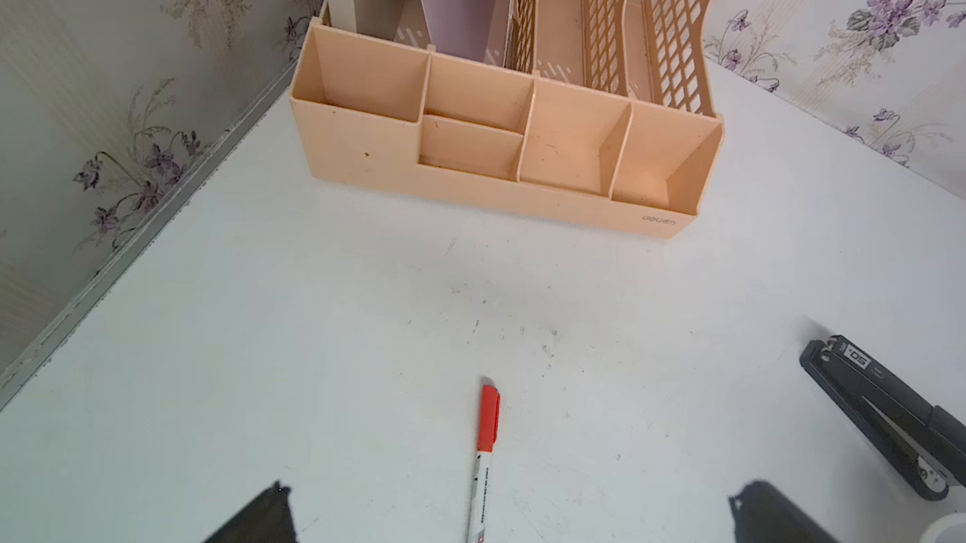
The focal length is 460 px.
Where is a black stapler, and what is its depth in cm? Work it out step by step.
Pixel: (929, 446)
Endpoints: (877, 448), (922, 398)
Size in pixels = sqrt((922 - 877)^2 + (448 - 398)^2) = 67 px
Real size ≈ 5.6 cm
Distance from the camera = focal length * real size / size in pixels = 460 * 5.6 / 67 = 38.4 cm
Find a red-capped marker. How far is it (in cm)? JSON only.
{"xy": [489, 417], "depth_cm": 32.7}
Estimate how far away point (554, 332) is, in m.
0.373
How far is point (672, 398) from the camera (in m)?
0.374
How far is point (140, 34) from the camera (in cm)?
31.2
